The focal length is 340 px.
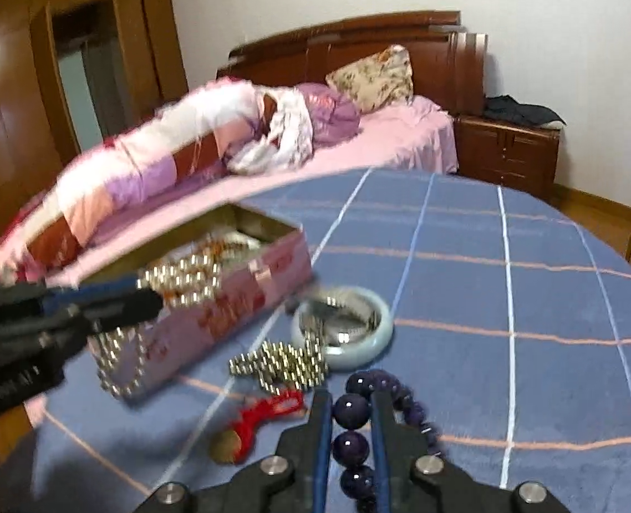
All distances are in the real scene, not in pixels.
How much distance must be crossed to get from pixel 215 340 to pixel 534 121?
174.8cm

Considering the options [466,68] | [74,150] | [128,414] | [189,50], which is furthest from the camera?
[189,50]

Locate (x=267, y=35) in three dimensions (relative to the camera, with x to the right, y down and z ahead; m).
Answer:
(-0.407, -1.749, 2.246)

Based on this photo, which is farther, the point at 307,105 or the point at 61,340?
the point at 307,105

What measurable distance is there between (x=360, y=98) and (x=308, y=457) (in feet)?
5.826

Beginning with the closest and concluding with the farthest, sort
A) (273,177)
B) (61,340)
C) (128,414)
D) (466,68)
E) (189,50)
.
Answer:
(61,340)
(128,414)
(273,177)
(466,68)
(189,50)

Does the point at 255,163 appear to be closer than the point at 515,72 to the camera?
Yes

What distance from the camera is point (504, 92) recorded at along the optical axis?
62.60 inches

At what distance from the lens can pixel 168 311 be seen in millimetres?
221

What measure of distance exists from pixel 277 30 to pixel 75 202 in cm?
209.5

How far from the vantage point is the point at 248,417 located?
0.188 metres

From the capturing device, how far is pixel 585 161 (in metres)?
1.470

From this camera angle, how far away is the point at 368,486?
9.9 cm

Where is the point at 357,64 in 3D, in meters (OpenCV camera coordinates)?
(0.204, -1.090, 1.686)

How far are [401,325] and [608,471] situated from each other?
6.97 inches

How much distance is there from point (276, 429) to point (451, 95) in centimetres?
183.8

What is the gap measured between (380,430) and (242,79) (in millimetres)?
2757

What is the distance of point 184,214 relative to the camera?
3.002 feet

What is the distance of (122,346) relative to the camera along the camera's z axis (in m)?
0.149

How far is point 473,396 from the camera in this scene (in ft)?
0.578

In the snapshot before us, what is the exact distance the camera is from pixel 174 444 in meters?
0.182

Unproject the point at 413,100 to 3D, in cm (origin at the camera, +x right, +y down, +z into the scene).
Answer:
(47.8, -82.8, 158.2)

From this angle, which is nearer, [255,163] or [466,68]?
[255,163]
